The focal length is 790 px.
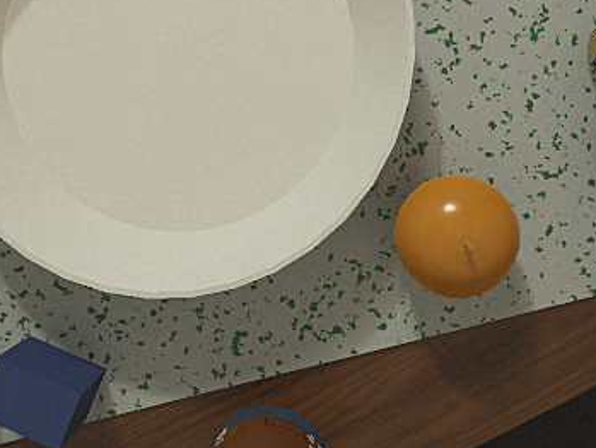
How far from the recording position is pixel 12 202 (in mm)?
393

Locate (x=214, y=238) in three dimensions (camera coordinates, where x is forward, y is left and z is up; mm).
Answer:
(409, 43, -7)

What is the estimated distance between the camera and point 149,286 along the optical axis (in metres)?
0.383

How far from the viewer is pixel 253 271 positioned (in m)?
0.379

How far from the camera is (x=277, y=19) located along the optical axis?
404 mm

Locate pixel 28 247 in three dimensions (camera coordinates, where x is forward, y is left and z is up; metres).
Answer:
(0.382, 0.130, -0.011)

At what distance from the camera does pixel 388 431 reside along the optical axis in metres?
0.431

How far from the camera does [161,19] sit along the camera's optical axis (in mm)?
406

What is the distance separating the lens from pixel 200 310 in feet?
1.398

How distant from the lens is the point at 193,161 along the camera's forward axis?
0.414 meters

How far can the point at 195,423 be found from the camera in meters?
0.435
